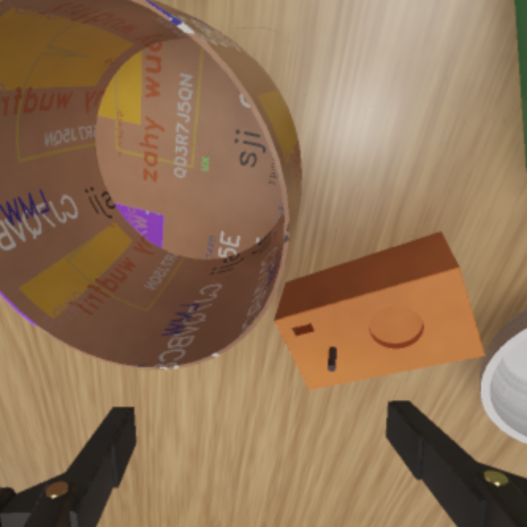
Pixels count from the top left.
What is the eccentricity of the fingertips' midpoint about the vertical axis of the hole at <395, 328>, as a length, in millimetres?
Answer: 56
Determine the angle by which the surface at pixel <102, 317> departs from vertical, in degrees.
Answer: 2
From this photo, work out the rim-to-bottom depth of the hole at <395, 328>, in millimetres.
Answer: 5
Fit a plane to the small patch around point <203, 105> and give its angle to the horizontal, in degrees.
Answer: 0
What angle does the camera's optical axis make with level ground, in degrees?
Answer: 63
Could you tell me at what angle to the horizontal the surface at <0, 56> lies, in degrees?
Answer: 89
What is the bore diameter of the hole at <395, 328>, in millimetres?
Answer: 27
